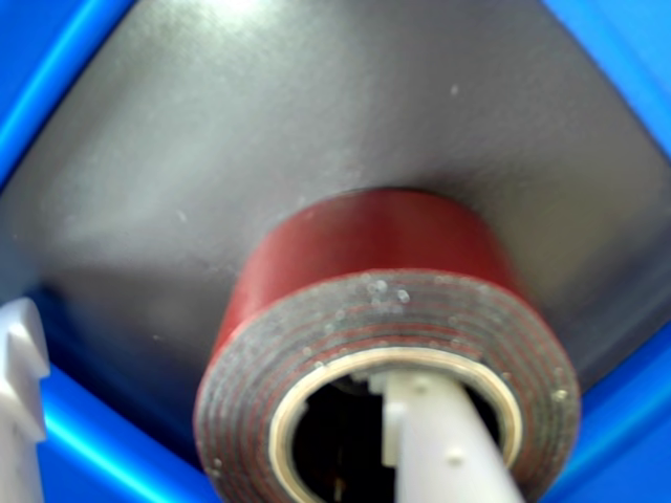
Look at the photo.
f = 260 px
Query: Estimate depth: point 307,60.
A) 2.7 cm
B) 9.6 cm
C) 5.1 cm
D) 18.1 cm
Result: B
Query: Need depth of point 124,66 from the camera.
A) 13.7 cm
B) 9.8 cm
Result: B
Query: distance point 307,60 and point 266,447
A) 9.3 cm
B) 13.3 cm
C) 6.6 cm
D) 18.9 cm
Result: B
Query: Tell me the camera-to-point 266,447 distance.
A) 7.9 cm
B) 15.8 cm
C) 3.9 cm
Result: A
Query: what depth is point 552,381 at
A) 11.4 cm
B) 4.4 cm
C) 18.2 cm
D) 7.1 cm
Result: D
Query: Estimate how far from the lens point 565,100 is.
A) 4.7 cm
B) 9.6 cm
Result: B
